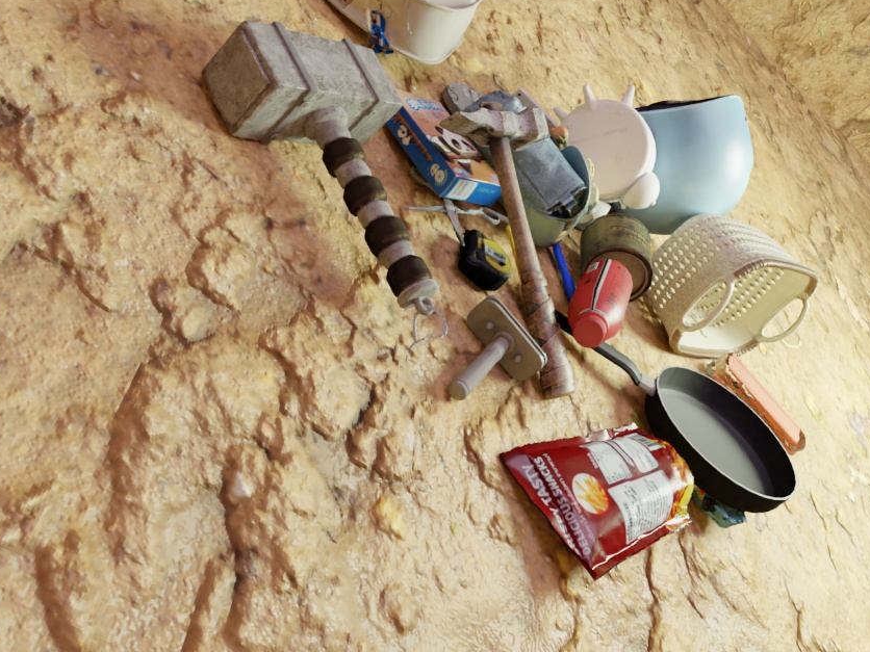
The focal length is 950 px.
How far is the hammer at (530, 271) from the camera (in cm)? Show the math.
Edges: (537, 107), (545, 397)
Physical span across the view ≈ 30.1 cm
Span in pixels = √((545 - 537)² + (397 - 107)²) = 290 px
Distance from the camera = focal length · physical span / span in pixels = 950 · 30.1 / 290 = 98.6 cm
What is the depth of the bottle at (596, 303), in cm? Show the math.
Edges: (615, 259), (586, 347)
Physical span across the view ≈ 10.3 cm
Span in pixels = √((615 - 586)² + (347 - 259)²) = 93 px
Distance from the camera = focal length · physical span / span in pixels = 950 · 10.3 / 93 = 105.2 cm
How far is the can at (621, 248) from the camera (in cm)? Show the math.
Edges: (630, 216), (630, 300)
Physical span across the view ≈ 10.4 cm
Span in pixels = 300 - 216 = 84 px
Distance from the camera = focal length · physical span / span in pixels = 950 · 10.4 / 84 = 117.6 cm
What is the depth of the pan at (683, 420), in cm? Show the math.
Edges: (609, 345), (749, 512)
Physical span across the view ≈ 25.1 cm
Span in pixels = √((749 - 609)² + (512 - 345)²) = 218 px
Distance from the camera = focal length · physical span / span in pixels = 950 · 25.1 / 218 = 109.4 cm
